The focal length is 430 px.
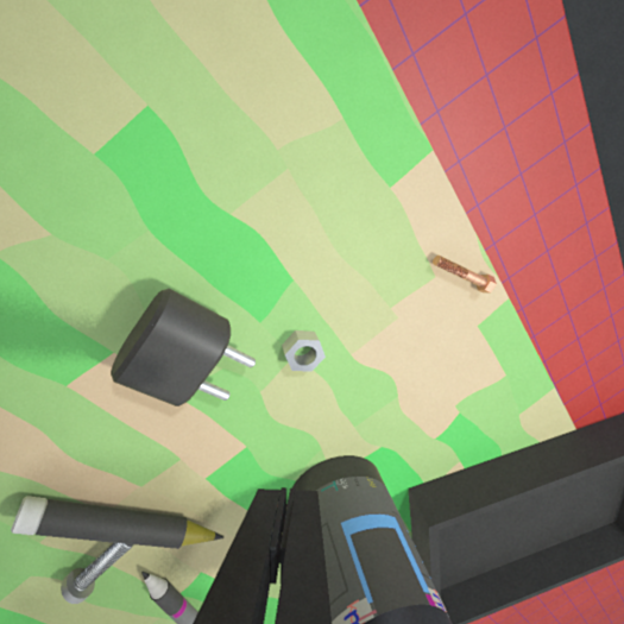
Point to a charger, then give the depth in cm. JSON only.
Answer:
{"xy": [175, 351], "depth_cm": 15.2}

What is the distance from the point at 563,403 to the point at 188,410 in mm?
224

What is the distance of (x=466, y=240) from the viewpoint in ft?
0.621

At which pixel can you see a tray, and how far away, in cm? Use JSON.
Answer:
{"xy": [539, 524], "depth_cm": 31.6}

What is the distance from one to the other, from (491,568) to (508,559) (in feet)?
0.049

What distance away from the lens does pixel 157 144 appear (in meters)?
0.143

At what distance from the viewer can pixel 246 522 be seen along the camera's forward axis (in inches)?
3.74

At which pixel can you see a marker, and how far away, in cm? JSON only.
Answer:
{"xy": [107, 524], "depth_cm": 19.9}

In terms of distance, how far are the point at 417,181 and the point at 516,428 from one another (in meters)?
0.175

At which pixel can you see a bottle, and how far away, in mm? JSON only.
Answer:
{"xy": [372, 559], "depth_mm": 183}

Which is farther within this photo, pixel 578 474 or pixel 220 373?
pixel 578 474

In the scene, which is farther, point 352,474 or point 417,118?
point 352,474

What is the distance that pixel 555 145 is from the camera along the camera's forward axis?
17.9 cm

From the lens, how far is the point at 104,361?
17.4 cm

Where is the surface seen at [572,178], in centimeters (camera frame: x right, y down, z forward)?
(11.7, -6.0, 18.9)

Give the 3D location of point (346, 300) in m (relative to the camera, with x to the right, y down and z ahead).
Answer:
(0.015, -0.005, 0.188)

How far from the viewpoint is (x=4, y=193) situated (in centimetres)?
13.9

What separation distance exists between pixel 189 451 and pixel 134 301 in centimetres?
8.2

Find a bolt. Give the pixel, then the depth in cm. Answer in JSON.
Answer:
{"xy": [466, 273], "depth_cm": 19.0}

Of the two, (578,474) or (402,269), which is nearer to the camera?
(402,269)

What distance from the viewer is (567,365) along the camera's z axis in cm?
24.6

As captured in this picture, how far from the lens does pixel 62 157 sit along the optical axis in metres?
0.138

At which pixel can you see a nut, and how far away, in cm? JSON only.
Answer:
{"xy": [307, 358], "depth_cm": 19.3}
